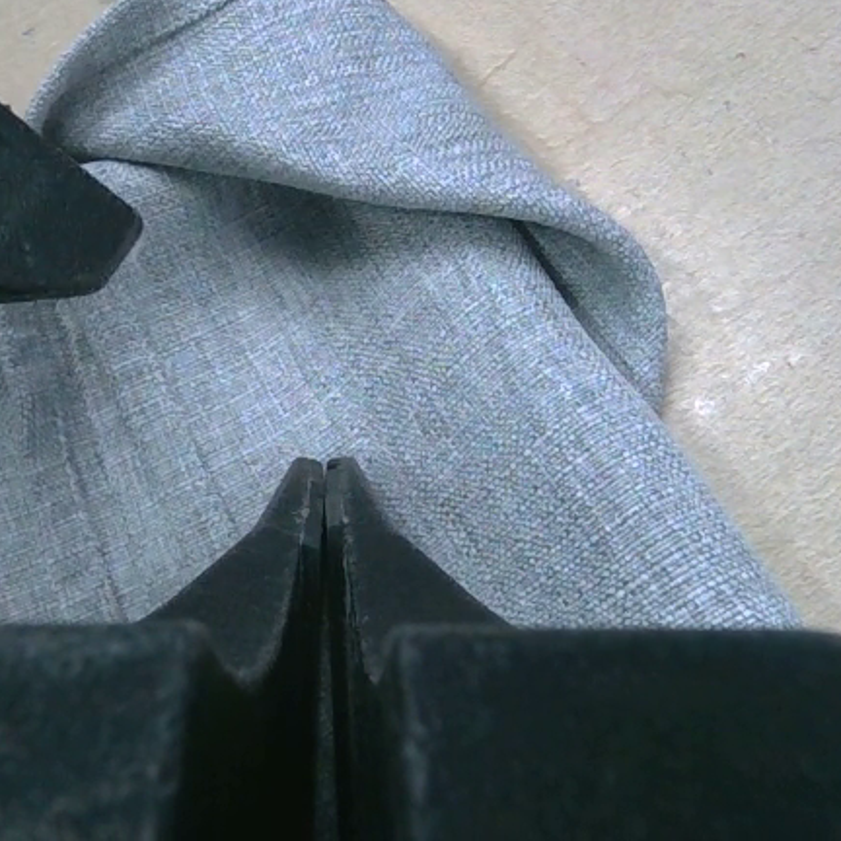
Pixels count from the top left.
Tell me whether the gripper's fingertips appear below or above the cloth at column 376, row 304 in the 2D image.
below

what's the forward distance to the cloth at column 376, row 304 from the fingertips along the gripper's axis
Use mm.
27 millimeters

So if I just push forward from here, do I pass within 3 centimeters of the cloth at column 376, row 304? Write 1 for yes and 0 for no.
1

